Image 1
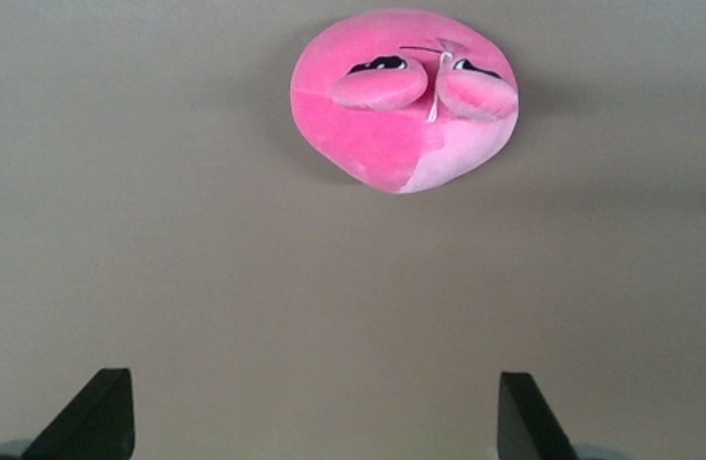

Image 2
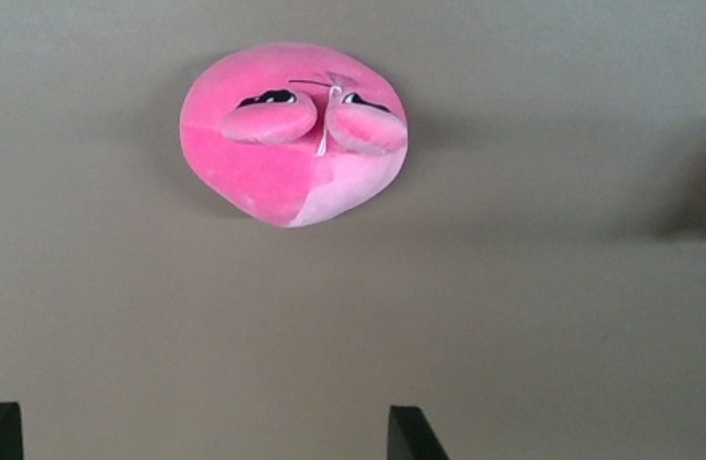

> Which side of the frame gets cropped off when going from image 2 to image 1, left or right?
Right.
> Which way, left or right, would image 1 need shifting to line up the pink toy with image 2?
Left.
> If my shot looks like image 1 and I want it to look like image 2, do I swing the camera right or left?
Right.
